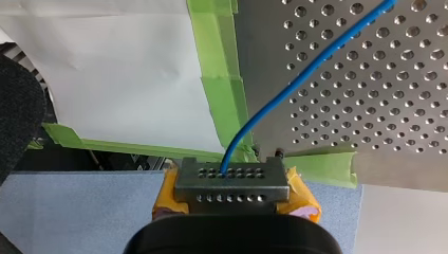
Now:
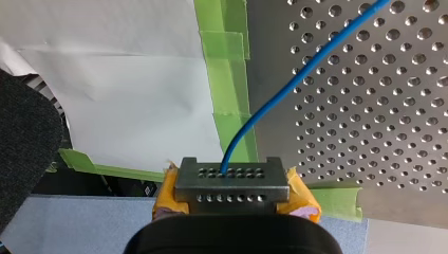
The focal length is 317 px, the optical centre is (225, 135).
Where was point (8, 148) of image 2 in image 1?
out of view
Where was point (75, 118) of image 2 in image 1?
[58, 89]
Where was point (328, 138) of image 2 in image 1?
[321, 99]
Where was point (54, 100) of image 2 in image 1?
[35, 71]
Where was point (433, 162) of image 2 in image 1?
[431, 121]
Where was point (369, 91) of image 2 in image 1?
[365, 45]
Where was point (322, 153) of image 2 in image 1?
[316, 117]
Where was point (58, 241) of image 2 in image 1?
[49, 219]
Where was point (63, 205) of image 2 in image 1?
[51, 182]
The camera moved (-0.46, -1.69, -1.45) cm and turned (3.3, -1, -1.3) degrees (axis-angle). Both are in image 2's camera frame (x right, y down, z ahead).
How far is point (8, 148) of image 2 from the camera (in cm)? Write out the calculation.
Match in image 1: out of view, so can't triangulate
Estimated depth ≈ 40.2 cm
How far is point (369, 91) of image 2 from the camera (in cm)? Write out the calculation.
Match in image 1: (365, 45)
Lens distortion: small
With the camera's turn undone = (365, 45) rotated by (-3.3, 1, 1.3) degrees = (371, 67)
Disparity in y = 67 − 91 = -24 px
Pixels from centre = 67 − 135 = -68 px
Depth = (focal length × move down − pixels from centre × move ahead) ÷ disparity = (317 × (-1.69) − (-68) × (-1.45)) ÷ (-24) = (-535.73 − 98.6) ÷ (-24) = -634.33 ÷ (-24) = 26.4 cm
